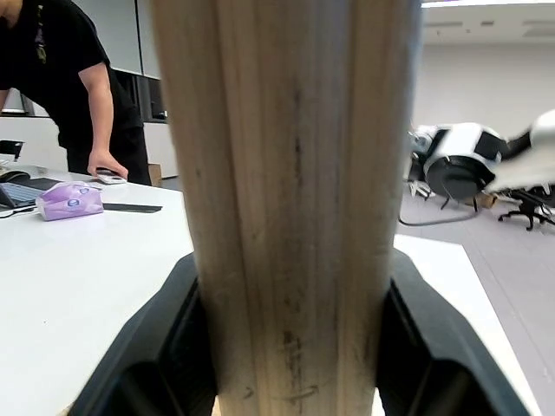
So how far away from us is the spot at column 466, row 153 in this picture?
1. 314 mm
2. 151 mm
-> 1
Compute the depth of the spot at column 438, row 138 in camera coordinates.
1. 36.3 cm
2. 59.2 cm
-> 1
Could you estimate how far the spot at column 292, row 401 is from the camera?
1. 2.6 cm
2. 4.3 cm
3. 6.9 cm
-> 3
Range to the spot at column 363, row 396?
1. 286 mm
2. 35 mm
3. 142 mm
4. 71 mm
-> 4
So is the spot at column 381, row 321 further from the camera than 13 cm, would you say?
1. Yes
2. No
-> 2
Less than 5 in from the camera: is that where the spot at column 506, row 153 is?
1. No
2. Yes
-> 1
